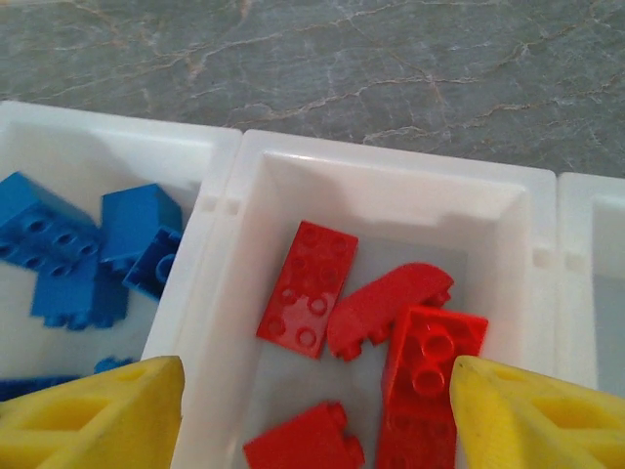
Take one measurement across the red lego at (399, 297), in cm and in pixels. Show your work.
Real span ≈ 6.2 cm
Edge pixels: (328, 341), (442, 271)
Apparent span = √((442 - 328)² + (341 - 271)²) = 134 px
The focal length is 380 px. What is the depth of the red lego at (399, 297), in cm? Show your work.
Depth = focal length × real span / apparent span = 380 × 6.2 / 134 = 17.6 cm
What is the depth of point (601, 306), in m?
0.191
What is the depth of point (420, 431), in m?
0.161
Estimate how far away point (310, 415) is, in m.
0.158
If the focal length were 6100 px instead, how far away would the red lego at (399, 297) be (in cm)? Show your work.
Depth = focal length × real span / apparent span = 6100 × 6.2 / 134 = 282.2 cm
